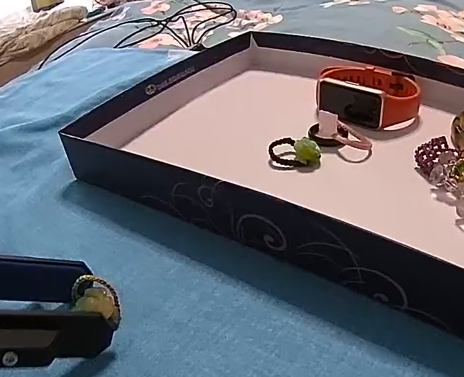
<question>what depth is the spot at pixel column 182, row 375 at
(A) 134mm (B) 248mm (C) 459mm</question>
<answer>(A)</answer>
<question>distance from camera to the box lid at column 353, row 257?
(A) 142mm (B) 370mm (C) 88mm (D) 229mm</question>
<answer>(A)</answer>
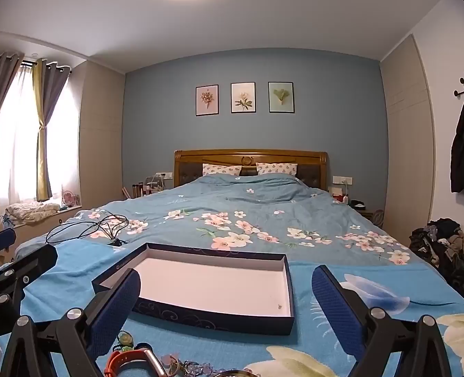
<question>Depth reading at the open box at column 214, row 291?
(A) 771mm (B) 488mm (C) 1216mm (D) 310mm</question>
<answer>(D)</answer>
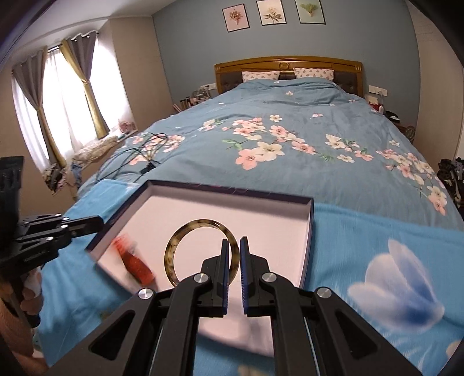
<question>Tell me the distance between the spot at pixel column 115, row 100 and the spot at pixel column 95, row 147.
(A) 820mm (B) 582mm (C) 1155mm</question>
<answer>(A)</answer>
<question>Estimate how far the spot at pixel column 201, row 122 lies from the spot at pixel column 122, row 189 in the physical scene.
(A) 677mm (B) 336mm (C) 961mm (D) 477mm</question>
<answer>(A)</answer>
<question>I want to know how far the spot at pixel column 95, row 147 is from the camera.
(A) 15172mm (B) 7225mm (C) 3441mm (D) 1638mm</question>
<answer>(D)</answer>
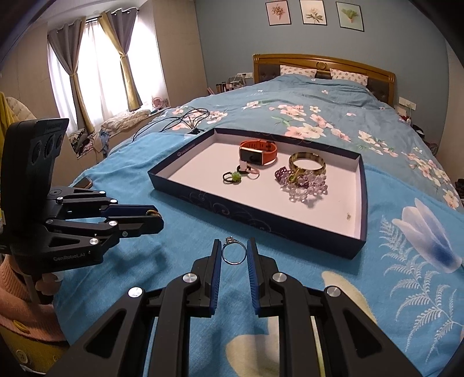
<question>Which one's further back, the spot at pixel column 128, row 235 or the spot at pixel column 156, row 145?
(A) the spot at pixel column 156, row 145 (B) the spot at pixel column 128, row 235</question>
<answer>(A)</answer>
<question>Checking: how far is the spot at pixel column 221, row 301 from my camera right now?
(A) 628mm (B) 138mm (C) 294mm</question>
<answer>(B)</answer>
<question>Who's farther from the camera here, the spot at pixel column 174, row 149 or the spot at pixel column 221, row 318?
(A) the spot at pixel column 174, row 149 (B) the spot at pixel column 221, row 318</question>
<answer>(A)</answer>
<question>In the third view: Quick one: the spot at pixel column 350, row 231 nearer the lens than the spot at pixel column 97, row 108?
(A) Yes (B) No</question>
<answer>(A)</answer>
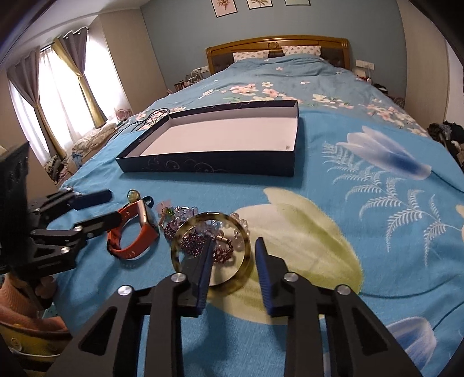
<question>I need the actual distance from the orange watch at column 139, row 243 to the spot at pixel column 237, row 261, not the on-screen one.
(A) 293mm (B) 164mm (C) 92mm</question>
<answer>(C)</answer>
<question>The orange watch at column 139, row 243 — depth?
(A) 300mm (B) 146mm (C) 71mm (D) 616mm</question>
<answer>(B)</answer>
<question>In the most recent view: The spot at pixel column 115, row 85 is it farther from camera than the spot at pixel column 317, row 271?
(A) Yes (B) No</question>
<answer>(A)</answer>
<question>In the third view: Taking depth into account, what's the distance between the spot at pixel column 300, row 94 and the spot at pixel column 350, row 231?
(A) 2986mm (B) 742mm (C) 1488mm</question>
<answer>(C)</answer>
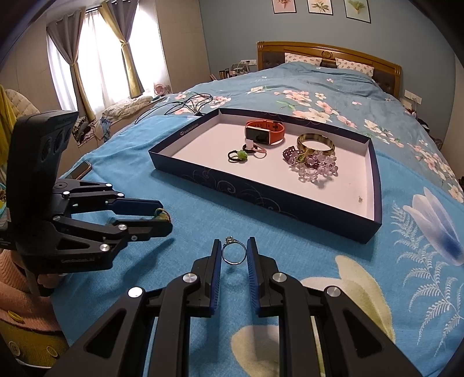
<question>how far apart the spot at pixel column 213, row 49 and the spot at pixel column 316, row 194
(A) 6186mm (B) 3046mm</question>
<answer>(B)</answer>
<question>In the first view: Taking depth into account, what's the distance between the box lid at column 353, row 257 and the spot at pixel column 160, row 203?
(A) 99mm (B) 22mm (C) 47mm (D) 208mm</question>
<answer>(A)</answer>
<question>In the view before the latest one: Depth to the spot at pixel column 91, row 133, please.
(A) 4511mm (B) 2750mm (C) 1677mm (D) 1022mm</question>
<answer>(C)</answer>
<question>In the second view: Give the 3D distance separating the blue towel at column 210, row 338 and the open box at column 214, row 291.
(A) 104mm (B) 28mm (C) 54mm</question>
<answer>(A)</answer>
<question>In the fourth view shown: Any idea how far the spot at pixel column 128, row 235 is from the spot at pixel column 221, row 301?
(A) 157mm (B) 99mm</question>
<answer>(B)</answer>
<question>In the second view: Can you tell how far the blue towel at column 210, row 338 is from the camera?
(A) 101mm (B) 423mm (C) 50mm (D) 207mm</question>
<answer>(D)</answer>
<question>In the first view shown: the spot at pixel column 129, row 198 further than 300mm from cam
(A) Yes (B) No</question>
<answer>(B)</answer>
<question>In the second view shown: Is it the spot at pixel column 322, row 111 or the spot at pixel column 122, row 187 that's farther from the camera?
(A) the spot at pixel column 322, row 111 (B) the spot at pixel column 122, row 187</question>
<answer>(B)</answer>
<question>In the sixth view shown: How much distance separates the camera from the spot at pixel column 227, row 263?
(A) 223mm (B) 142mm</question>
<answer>(B)</answer>
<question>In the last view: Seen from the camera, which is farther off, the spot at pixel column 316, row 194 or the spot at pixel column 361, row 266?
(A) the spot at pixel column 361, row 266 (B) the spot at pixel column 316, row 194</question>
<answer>(B)</answer>
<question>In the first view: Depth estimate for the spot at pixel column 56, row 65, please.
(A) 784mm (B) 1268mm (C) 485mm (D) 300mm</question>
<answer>(C)</answer>
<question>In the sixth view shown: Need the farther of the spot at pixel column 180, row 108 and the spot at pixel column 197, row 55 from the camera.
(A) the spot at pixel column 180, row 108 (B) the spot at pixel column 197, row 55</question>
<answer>(B)</answer>
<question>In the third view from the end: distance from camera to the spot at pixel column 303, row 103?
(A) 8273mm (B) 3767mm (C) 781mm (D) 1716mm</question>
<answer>(C)</answer>
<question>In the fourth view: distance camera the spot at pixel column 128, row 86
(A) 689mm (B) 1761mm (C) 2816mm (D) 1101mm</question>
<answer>(B)</answer>
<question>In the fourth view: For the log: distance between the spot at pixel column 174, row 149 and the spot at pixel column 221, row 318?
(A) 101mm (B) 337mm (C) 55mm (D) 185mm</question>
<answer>(B)</answer>
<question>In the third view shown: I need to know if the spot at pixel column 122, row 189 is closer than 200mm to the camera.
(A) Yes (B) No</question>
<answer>(B)</answer>
